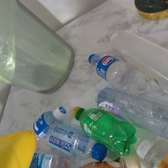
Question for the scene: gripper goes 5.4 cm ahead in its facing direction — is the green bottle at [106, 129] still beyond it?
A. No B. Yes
B

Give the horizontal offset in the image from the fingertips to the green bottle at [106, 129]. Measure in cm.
0.6 cm right

